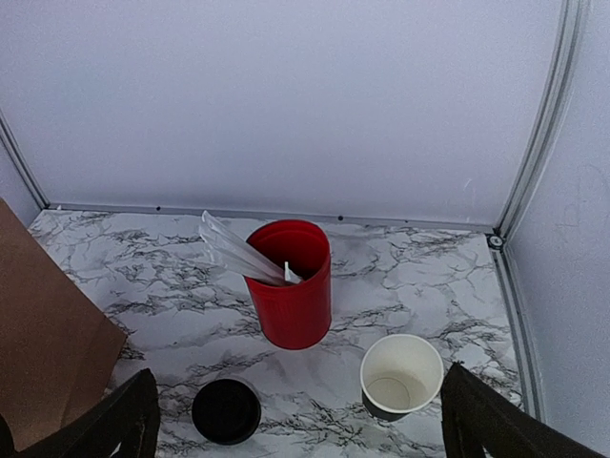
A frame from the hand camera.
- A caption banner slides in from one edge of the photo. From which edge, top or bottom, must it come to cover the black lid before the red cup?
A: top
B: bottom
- B: bottom
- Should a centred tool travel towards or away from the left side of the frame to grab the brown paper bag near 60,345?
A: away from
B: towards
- B: towards
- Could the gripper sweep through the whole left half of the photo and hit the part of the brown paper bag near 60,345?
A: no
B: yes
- B: yes
